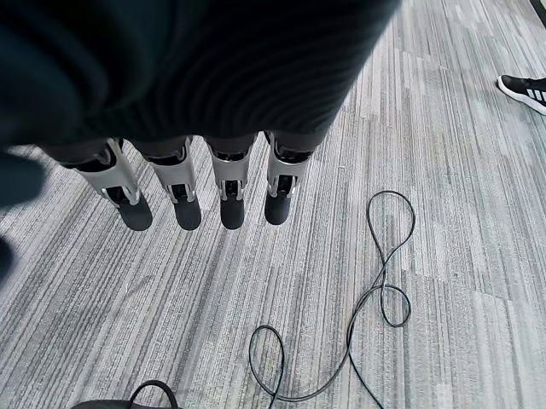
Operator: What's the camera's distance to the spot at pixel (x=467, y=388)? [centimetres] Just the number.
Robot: 48.1
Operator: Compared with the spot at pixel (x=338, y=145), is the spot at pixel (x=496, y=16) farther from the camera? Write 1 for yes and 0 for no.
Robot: 1
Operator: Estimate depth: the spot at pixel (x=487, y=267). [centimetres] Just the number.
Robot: 61.4
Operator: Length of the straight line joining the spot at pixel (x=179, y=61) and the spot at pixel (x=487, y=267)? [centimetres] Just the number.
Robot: 79.7
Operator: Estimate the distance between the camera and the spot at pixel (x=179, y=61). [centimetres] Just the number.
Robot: 4.7
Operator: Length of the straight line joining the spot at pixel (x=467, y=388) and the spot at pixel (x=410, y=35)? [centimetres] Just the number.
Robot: 114.3
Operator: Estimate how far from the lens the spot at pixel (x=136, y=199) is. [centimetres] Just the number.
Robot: 10.9
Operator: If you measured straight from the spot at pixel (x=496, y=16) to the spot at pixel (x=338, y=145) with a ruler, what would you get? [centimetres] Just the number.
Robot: 127.4
